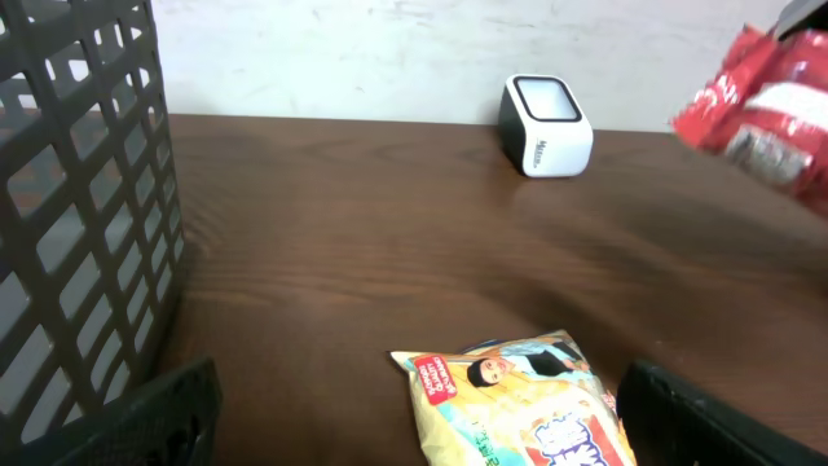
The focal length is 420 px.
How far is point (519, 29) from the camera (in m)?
0.544
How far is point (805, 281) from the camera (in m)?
0.399
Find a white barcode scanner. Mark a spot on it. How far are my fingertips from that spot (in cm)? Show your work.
Where the fingertips would meet: at (412, 382), depth ≈ 9.5 cm
White barcode scanner: at (545, 127), depth ≈ 47.5 cm
Forward = object depth - fingertip depth = 47.5 - 9.5 = 38.0 cm
Right of the fingertips ≈ 14.6 cm
Down from the fingertips ≈ -15.4 cm
Distance = √(forward² + right² + down²) = √(38.0² + 14.6² + (-15.4)²) = 43.5 cm
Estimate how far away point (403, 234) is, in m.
0.398
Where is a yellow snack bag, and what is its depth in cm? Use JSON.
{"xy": [515, 405], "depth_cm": 24.9}
